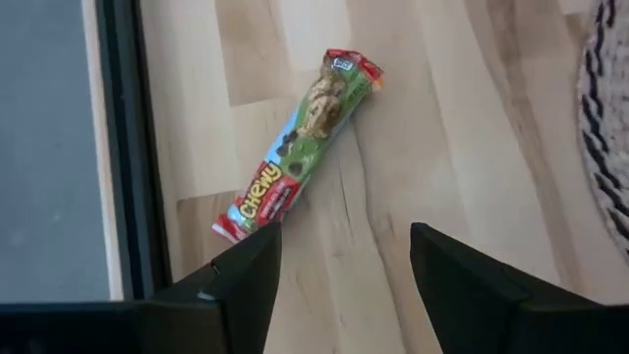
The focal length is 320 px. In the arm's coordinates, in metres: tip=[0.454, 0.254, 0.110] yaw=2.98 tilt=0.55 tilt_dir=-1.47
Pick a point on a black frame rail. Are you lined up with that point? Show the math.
Black frame rail: at (123, 147)
Going straight down, the gripper lands at: (357, 237)
Error right in the image: about -0.143 m
Error up in the image: about 0.056 m
Image right, in the arm's axes = (cos(yaw), sin(yaw)) = (cos(2.98), sin(2.98)) = (-0.987, 0.161)
Image up, in the arm's axes = (-sin(yaw), cos(yaw)) = (-0.161, -0.987)
Move = error right * image right + error up * image up = -0.143 * (-0.987, 0.161) + 0.056 * (-0.161, -0.987) = (0.132, -0.078) m
New position = tip + move = (0.454, 0.254) + (0.132, -0.078) = (0.586, 0.176) m
Length of the move = sqrt(0.132^2 + (-0.078)^2) = 0.153 m
Lined up (within 0.02 m)? 0.153 >= 0.02, so no
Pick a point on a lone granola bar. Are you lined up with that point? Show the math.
Lone granola bar: at (300, 147)
Going straight down, the gripper lands at: (357, 237)
Error right in the image: about -0.028 m
Error up in the image: about 0.048 m
Image right, in the arm's axes = (cos(yaw), sin(yaw)) = (cos(2.98), sin(2.98)) = (-0.987, 0.161)
Image up, in the arm's axes = (-sin(yaw), cos(yaw)) = (-0.161, -0.987)
Move = error right * image right + error up * image up = -0.028 * (-0.987, 0.161) + 0.048 * (-0.161, -0.987) = (0.020, -0.052) m
New position = tip + move = (0.454, 0.254) + (0.020, -0.052) = (0.474, 0.202) m
Length of the move = sqrt(0.020^2 + (-0.052)^2) = 0.056 m
Lined up (within 0.02 m)? 0.056 >= 0.02, so no
